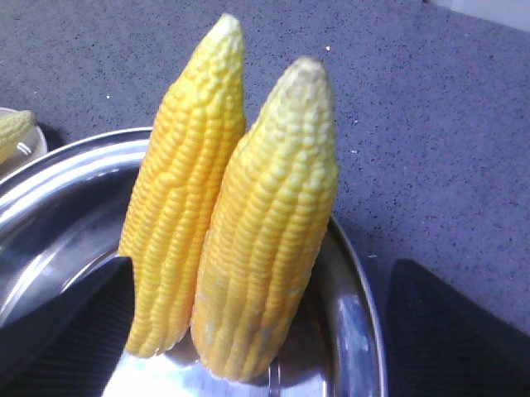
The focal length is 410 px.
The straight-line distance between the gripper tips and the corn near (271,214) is 3 centimetres.
